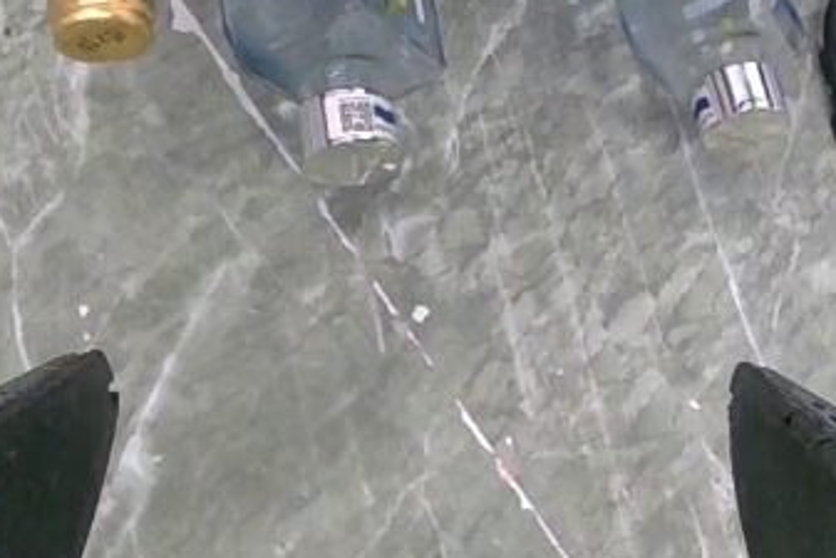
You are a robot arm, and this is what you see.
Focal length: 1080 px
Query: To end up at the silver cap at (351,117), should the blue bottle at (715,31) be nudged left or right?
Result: Left.
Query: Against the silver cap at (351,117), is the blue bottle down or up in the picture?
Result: Up.
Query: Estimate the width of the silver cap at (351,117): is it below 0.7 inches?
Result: No.
